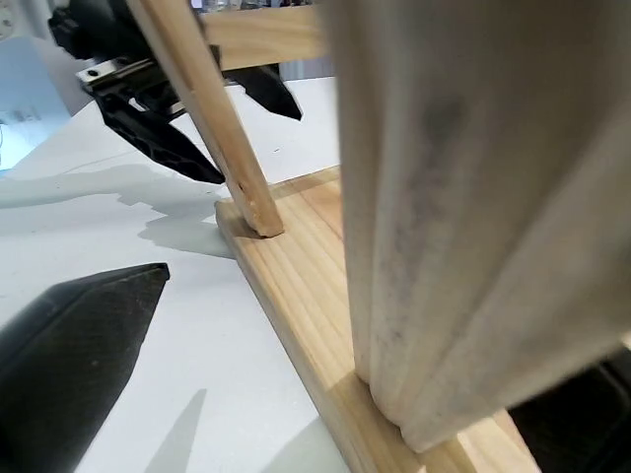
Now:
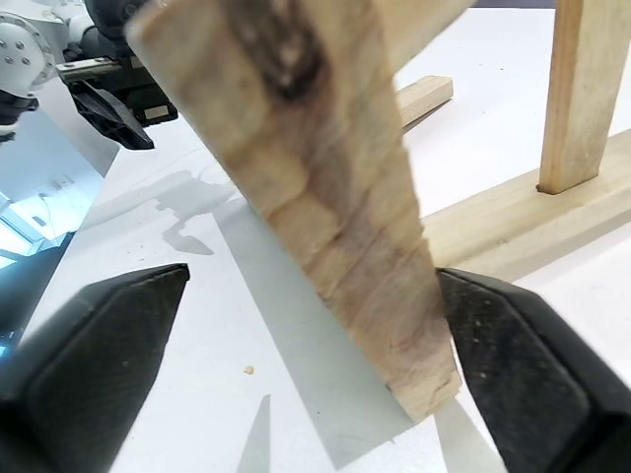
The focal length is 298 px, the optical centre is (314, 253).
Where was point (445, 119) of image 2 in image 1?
hidden
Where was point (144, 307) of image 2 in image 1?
on the gripper
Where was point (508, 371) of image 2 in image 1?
on the gripper
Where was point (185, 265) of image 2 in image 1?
on the gripper
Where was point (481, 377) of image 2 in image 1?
on the gripper
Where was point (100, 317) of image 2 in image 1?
on the gripper
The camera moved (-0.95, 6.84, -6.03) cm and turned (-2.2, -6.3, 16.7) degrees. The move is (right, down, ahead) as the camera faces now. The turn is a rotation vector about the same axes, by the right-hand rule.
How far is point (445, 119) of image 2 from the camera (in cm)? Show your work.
Same point in image 1: hidden, so can't triangulate
Depth by eye ≈ 29.3 cm
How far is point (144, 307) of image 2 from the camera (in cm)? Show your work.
Same point in image 1: it moves with the camera, so can't triangulate
Depth by eye ≈ 8.1 cm
